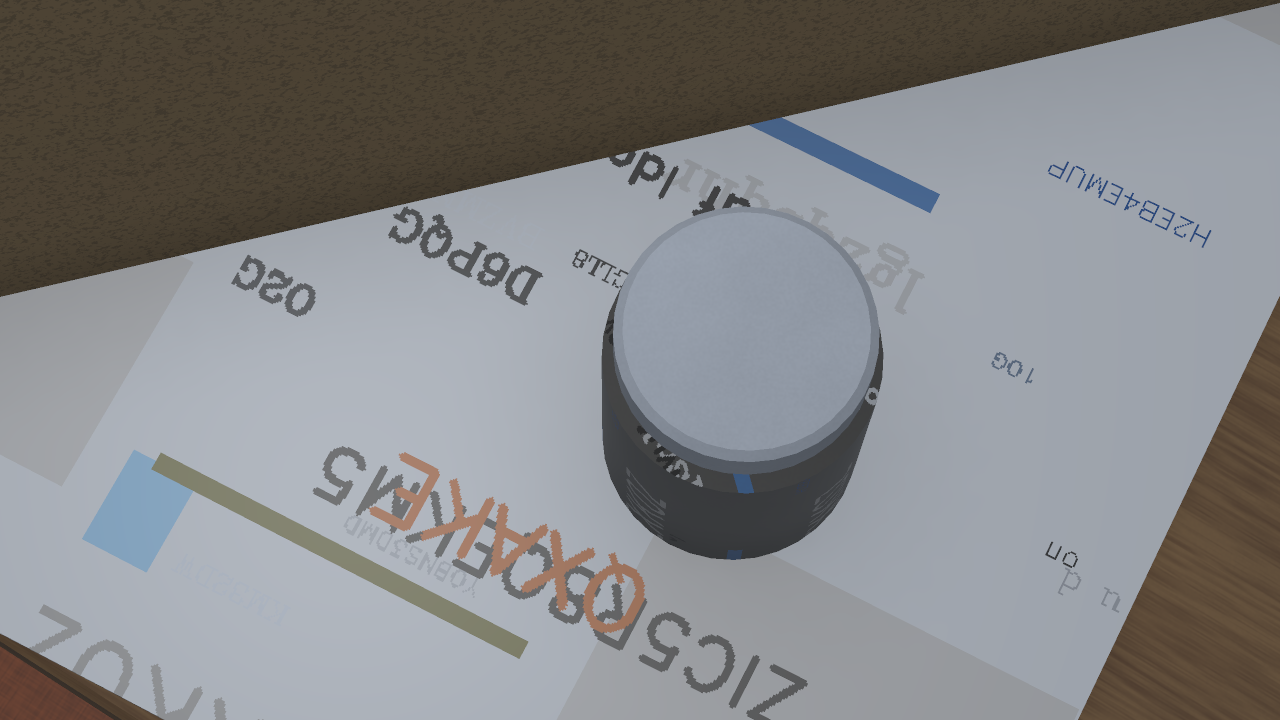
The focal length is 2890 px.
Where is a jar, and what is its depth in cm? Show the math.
Pixel: (738, 381)
Endpoints: (602, 383), (880, 383)
Apparent size = 880 - 602 = 278 px
Actual size: about 6.1 cm
Distance = focal length * actual size / apparent size = 2890 * 6.1 / 278 = 63.4 cm
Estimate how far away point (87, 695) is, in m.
0.69
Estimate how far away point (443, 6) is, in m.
0.61
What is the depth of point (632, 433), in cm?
63.0
